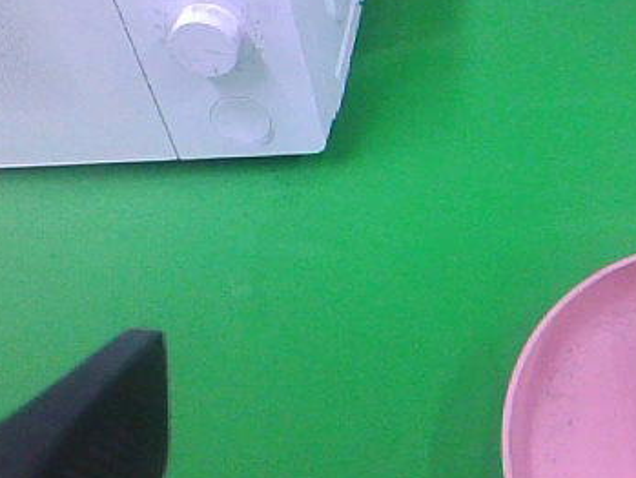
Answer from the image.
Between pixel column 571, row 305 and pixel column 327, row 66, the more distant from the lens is pixel column 327, row 66.
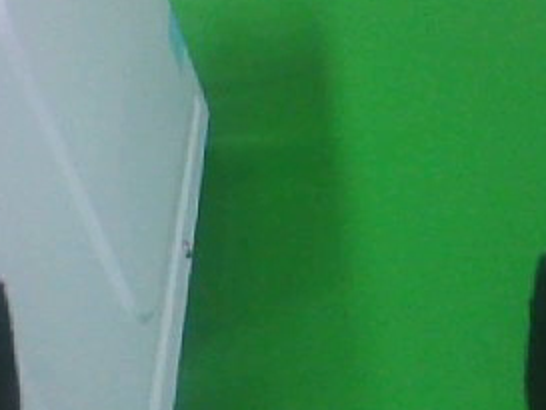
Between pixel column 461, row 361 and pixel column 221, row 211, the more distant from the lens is pixel column 221, row 211.
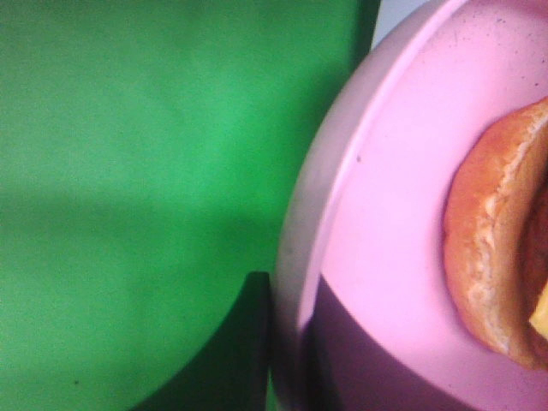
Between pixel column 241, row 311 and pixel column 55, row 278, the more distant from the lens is pixel column 55, row 278.
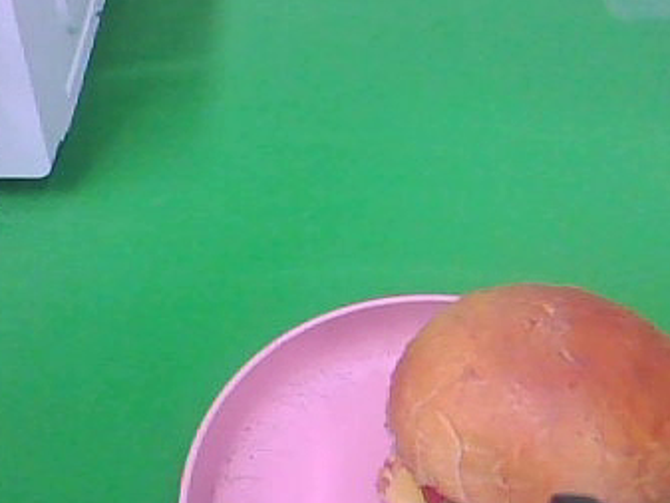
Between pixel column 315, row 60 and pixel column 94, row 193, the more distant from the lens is pixel column 315, row 60.
